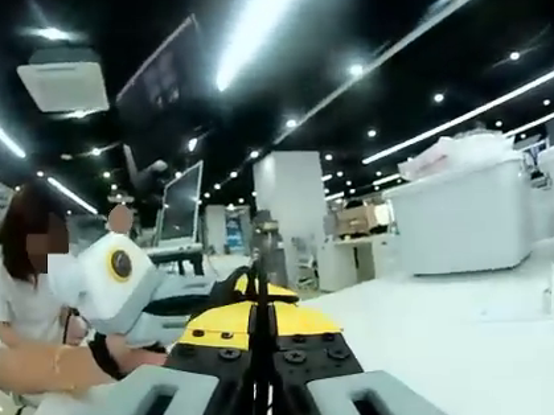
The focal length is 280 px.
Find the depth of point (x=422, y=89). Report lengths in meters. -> From where the picture was taken, point (x=422, y=89) is about 3.69 m away.
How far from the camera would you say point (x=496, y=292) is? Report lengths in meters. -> Along the camera's viewing axis, point (x=496, y=292) is 0.40 m out.
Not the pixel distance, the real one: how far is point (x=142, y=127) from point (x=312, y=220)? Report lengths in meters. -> The real-world distance between point (x=142, y=127) and point (x=312, y=220) is approximately 4.57 m.
